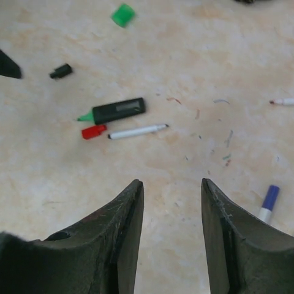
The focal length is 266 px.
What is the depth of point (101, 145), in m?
0.374
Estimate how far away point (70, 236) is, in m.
0.071
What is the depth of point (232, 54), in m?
0.382
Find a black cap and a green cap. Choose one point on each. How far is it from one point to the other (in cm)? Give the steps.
Black cap: pixel (60, 71), depth ≈ 40.2 cm
Green cap: pixel (122, 15), depth ≈ 41.2 cm
Offset across the image ≈ 13.0 cm
Depth offset = 41.2 - 40.2 = 1.0 cm
Distance = √(offset across the image² + depth offset²) = √(13.0² + 1.0²) = 13.0 cm
